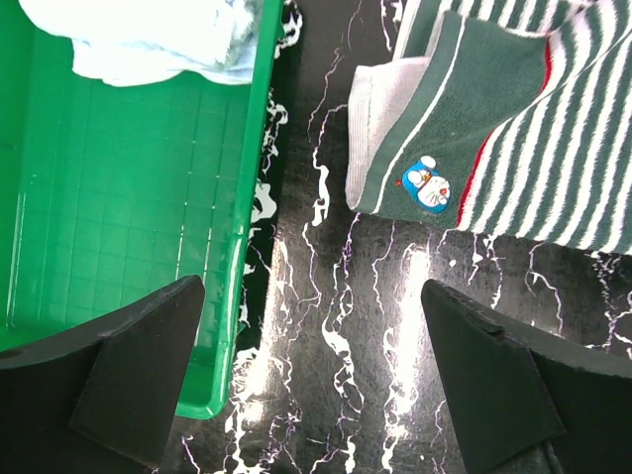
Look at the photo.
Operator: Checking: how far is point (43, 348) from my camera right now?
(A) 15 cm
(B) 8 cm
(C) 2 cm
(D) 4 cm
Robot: B
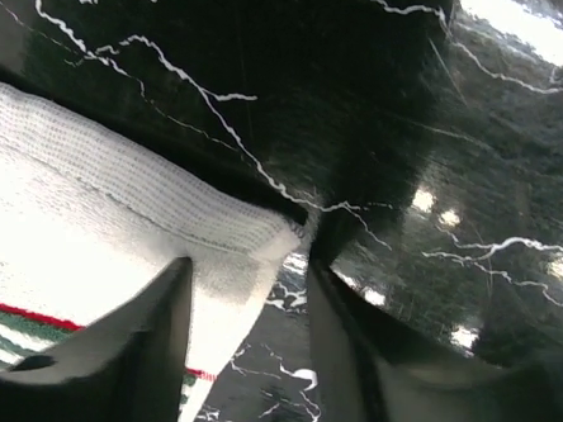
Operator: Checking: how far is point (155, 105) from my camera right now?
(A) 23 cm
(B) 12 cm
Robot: B
